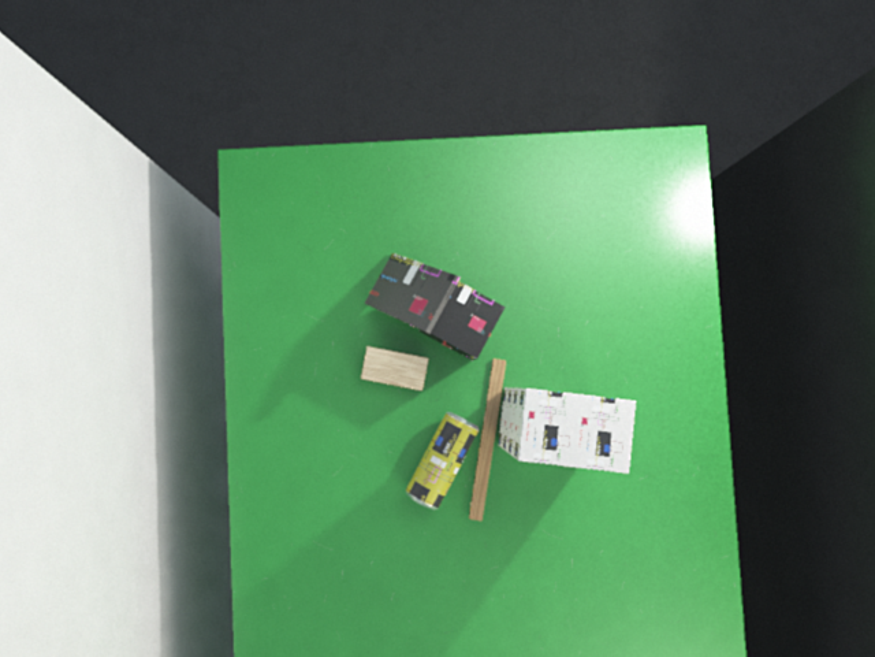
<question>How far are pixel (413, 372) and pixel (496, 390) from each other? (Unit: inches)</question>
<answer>about 5in</answer>
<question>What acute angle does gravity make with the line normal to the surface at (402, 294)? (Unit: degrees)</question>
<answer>about 49 deg</answer>
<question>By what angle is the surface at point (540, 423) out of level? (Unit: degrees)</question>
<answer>about 0 deg</answer>
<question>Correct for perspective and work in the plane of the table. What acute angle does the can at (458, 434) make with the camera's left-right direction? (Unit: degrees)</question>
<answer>about 62 deg</answer>
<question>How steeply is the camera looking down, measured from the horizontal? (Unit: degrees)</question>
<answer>about 86 deg</answer>
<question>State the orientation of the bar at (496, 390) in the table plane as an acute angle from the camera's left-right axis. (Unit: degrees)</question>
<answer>about 81 deg</answer>
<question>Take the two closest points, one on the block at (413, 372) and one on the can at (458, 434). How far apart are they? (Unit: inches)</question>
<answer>about 2in</answer>
